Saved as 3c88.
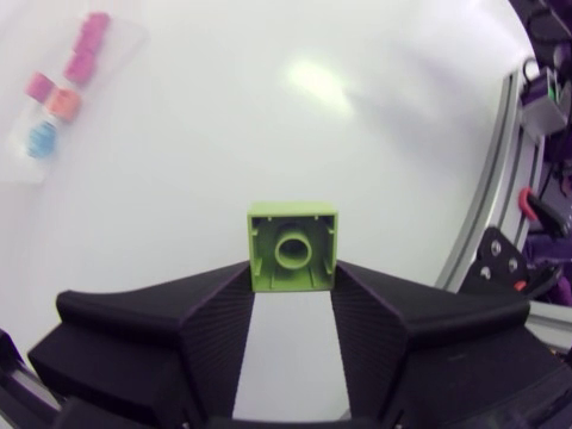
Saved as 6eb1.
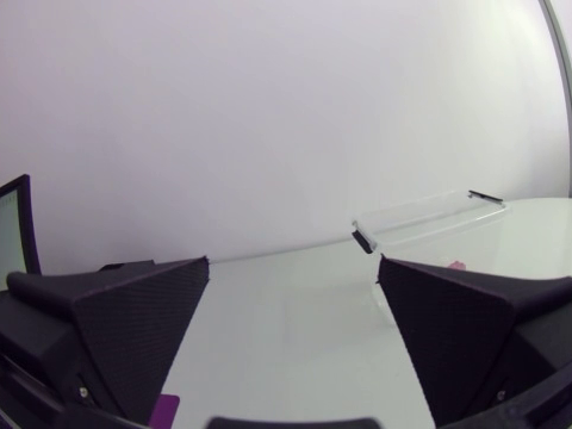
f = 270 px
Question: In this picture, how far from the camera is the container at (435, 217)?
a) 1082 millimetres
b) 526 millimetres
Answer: b)

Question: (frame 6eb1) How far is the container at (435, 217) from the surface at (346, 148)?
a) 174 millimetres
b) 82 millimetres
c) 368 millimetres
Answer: c)

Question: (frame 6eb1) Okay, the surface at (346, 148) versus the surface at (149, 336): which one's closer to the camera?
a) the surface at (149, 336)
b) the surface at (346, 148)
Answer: a)

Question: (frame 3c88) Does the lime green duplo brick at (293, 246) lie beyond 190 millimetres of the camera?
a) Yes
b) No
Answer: b)

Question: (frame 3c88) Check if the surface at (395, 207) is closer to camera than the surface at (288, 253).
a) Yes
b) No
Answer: b)

